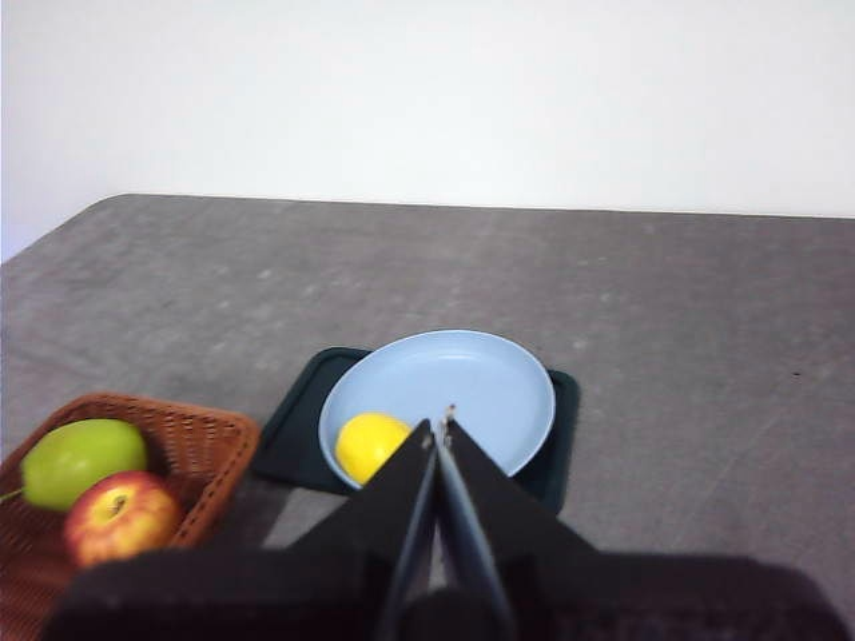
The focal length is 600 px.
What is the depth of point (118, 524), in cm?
39.1
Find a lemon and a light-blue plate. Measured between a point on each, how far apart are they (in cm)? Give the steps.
Lemon: at (372, 434), depth ≈ 45.2 cm
Light-blue plate: at (478, 373), depth ≈ 55.5 cm
Difference across the image ≈ 9.5 cm
Depth difference = 55.5 − 45.2 = 10.3 cm
Total distance = √(difference across the image² + depth difference²) = √(9.5² + 10.3²) = 14.0 cm
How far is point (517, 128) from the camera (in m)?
0.769
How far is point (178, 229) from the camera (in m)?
0.891
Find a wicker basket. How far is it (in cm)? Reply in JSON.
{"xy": [201, 446], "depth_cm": 49.3}
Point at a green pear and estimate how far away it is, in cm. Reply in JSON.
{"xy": [87, 450], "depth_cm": 44.8}
